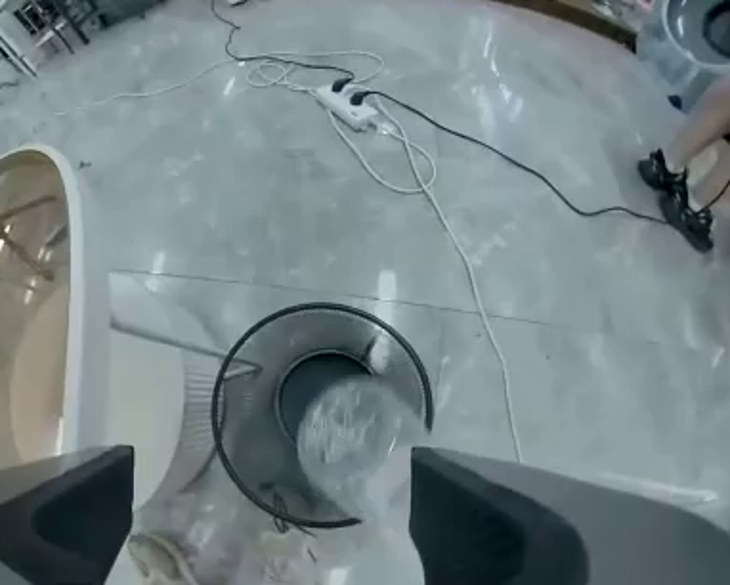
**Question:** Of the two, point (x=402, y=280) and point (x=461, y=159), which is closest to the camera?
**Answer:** Point (x=402, y=280).

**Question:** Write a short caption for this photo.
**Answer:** A gripper's view over a round, dark-rimmed bin on a shiny grey floor, with cables trailing nearby.

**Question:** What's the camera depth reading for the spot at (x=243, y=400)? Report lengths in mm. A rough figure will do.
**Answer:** Roughly 506 mm.

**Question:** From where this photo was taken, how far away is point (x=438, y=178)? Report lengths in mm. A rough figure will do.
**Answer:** Roughly 715 mm.

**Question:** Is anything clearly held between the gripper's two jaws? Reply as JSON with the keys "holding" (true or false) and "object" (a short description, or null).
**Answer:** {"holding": false, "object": null}

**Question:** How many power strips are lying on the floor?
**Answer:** One power strip

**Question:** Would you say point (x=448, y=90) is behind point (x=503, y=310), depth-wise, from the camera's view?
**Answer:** Yes.

